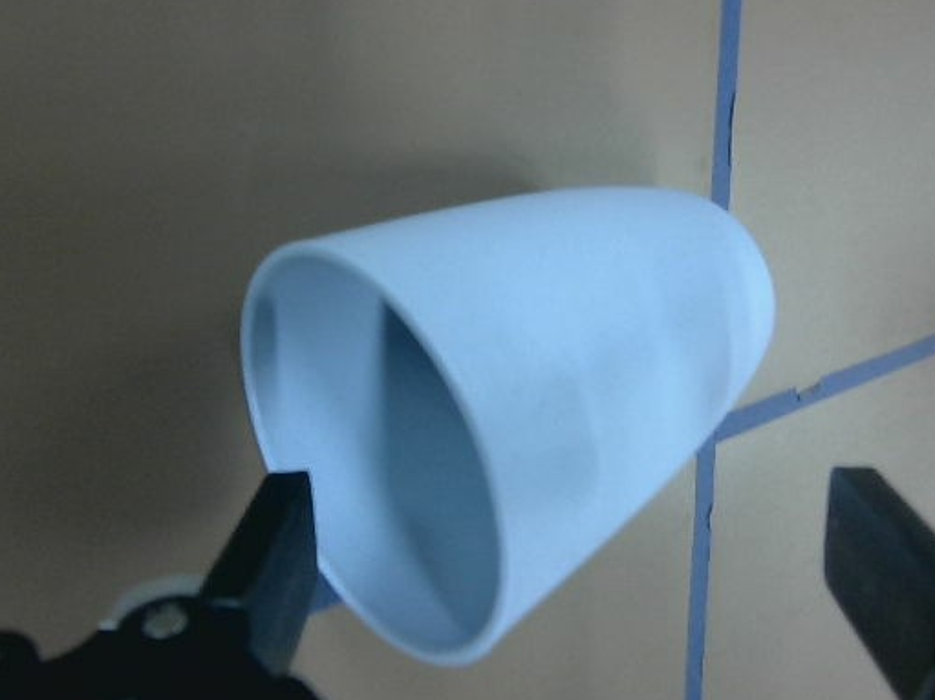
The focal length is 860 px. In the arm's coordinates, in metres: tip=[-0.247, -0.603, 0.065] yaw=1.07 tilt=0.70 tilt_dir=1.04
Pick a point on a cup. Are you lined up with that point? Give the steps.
Cup: at (485, 375)
Where the gripper would land, going straight down: (569, 487)
Gap right in the image ≈ -0.028 m
Gap up in the image ≈ 0.032 m
Image right, in the arm's axes = (cos(yaw), sin(yaw)) = (cos(1.07), sin(1.07)) = (0.480, 0.877)
Image up, in the arm's axes = (-sin(yaw), cos(yaw)) = (-0.877, 0.480)
Move = gap right × image right + gap up × image up = -0.028 × (0.480, 0.877) + 0.032 × (-0.877, 0.480) = (-0.042, -0.009) m
New position = tip + move = (-0.247, -0.603) + (-0.042, -0.009) = (-0.289, -0.612) m
Length of the move = √((-0.042)² + (-0.009)²) = 0.043 m
Lined up (within 0.02 m)? 0.043 ≥ 0.02, so no
